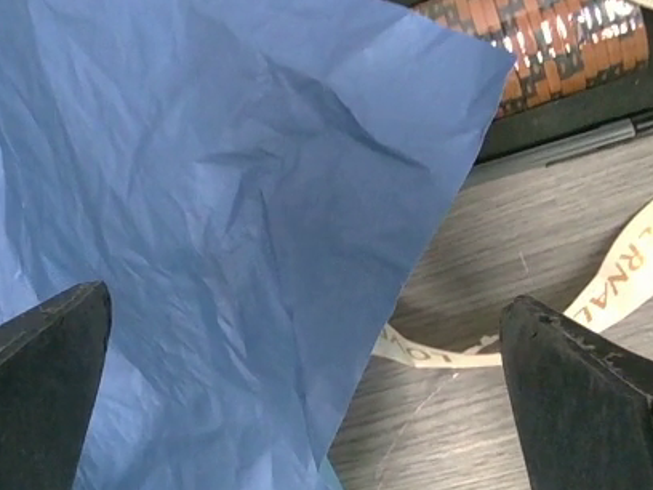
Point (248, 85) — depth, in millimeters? 185 millimeters
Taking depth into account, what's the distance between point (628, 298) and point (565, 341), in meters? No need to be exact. 0.15 meters
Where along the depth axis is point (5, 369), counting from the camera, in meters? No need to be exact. 0.10 meters
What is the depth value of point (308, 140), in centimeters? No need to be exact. 18 centimeters
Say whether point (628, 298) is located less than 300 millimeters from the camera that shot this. yes
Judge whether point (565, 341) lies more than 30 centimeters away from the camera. no
